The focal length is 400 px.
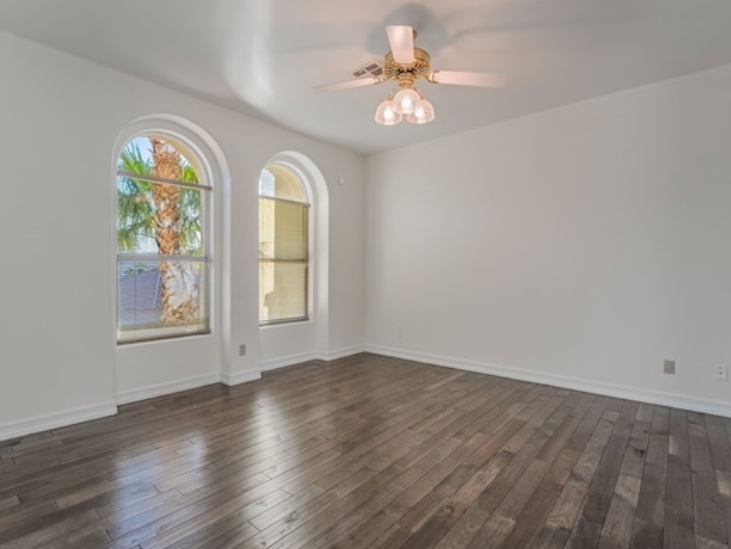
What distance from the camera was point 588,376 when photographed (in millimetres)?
3887

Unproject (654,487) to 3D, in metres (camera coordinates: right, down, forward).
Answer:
(1.59, 1.18, 2.24)

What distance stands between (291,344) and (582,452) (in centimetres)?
328

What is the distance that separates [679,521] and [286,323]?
12.8 ft

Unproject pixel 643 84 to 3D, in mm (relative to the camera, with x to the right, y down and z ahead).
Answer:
(2412, -1651, 3507)

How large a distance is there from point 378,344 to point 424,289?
42.6 inches

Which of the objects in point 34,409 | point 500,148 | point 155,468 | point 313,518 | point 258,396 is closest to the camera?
point 313,518

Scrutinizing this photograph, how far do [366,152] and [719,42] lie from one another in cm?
361

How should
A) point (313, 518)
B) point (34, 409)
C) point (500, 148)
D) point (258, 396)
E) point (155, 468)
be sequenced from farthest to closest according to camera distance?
point (500, 148)
point (258, 396)
point (34, 409)
point (155, 468)
point (313, 518)

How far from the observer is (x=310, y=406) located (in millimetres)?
3430

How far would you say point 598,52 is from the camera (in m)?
2.94

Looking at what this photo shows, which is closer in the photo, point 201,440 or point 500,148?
point 201,440

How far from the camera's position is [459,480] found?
7.47 feet

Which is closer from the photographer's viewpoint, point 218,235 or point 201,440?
point 201,440

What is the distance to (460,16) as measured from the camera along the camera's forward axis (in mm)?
2459

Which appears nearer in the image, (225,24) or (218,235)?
(225,24)

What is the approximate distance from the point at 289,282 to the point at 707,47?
443 centimetres

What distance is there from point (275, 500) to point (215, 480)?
1.38ft

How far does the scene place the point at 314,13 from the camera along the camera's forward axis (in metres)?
2.42

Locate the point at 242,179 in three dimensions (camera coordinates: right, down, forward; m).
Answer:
(-1.31, -1.00, 4.12)

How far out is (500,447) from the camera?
2.71 meters

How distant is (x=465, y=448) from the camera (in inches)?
105

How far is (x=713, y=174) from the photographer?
3.30 meters
